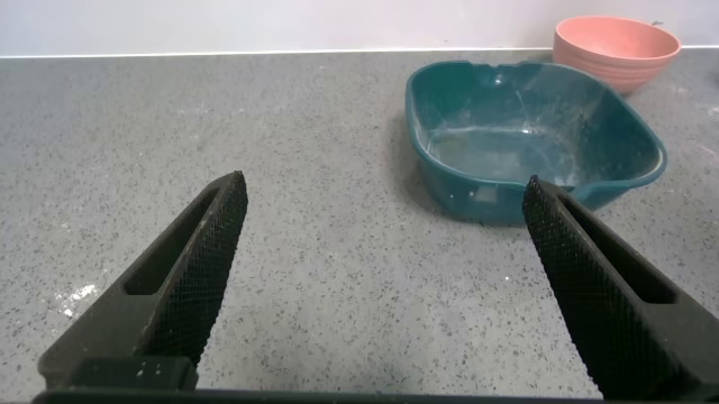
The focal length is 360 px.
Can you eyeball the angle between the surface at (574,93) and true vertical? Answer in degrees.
20
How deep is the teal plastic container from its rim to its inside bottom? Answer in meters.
0.074
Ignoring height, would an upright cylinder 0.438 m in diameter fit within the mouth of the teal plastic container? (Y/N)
N.
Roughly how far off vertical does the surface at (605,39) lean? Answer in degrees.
37
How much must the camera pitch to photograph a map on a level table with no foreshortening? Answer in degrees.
44
